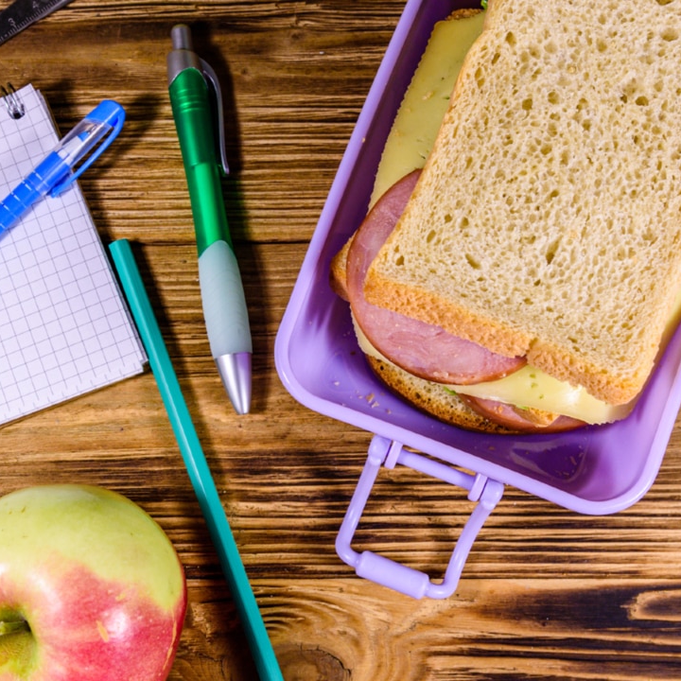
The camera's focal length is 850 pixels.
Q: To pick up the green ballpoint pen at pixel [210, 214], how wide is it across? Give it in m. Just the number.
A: 0.012
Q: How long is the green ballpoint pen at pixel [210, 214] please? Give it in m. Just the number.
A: 0.137
